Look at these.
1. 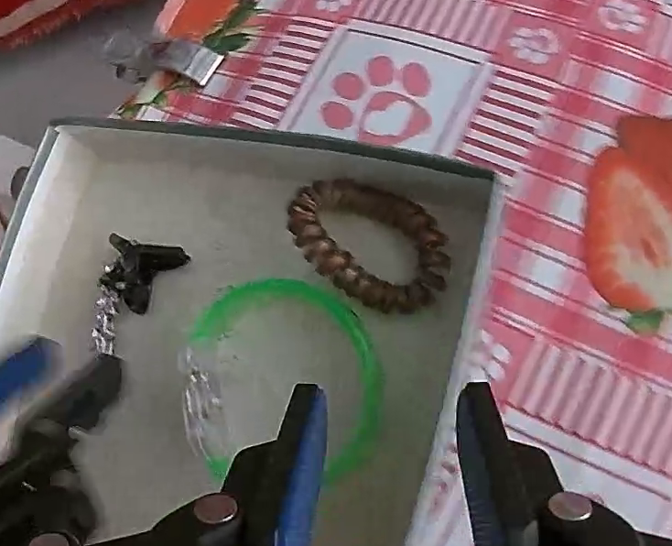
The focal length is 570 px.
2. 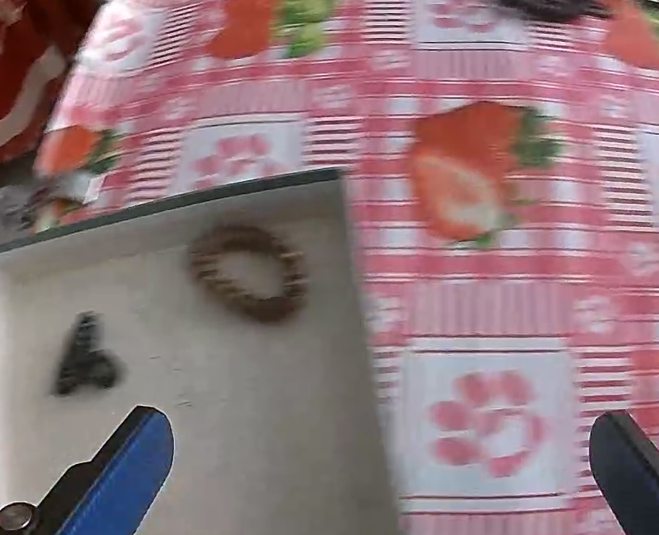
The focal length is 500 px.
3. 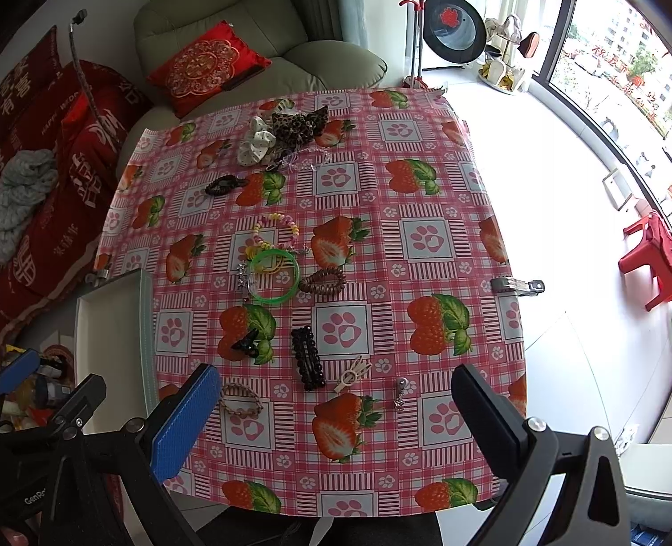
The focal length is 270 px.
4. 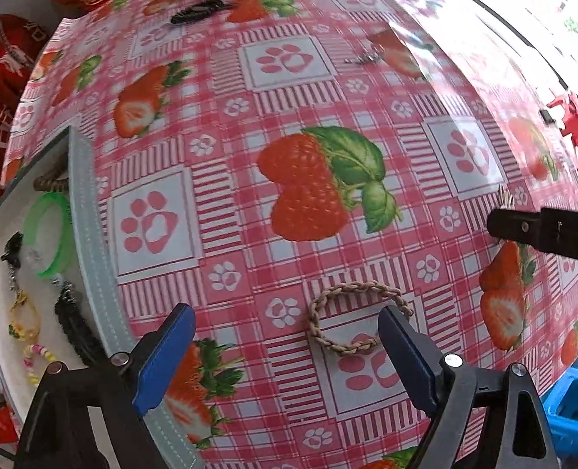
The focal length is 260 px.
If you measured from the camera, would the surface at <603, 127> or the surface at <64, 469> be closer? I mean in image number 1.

surface at <64, 469>

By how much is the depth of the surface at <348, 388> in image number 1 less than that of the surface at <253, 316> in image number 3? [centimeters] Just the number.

16.4

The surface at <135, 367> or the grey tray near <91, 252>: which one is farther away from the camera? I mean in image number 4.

grey tray near <91, 252>

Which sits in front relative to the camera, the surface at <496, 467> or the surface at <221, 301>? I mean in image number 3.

surface at <496, 467>

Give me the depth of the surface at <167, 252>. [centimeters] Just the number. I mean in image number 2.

24.0

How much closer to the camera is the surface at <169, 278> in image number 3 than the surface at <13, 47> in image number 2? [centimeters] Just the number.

32.3

